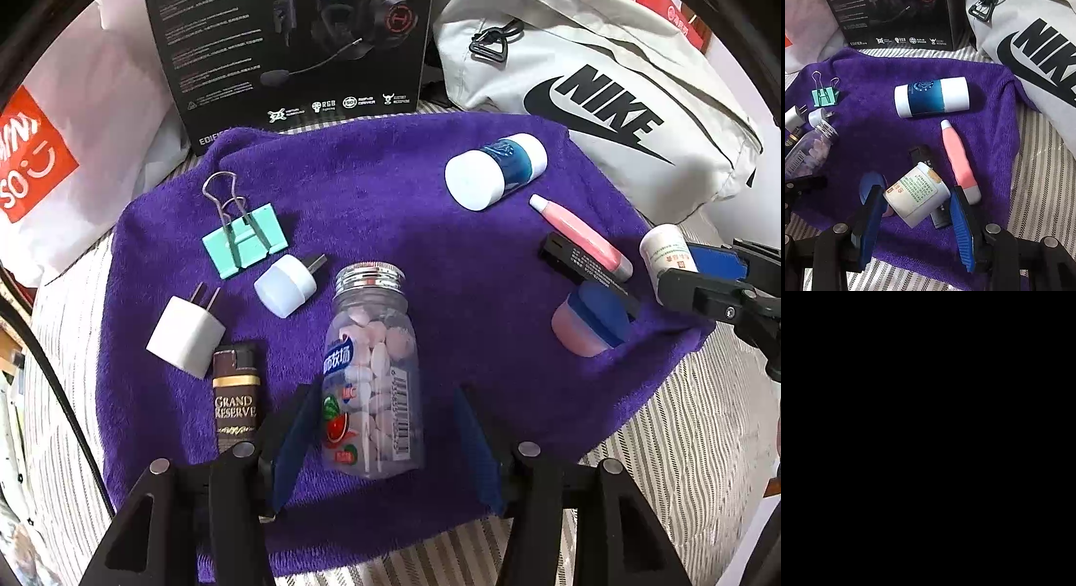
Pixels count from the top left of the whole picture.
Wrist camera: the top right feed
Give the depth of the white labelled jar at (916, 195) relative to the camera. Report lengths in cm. About 10.6 centimeters from the camera.
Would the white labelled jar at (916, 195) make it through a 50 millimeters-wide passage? Yes.
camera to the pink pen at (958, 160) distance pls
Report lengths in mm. It's roughly 171 millimeters from the lens.
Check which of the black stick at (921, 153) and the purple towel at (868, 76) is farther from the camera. The purple towel, I'd say.
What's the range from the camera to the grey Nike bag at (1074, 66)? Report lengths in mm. Roughly 110 millimeters.
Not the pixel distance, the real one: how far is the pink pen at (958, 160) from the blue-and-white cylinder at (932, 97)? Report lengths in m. Close to 0.066 meters.
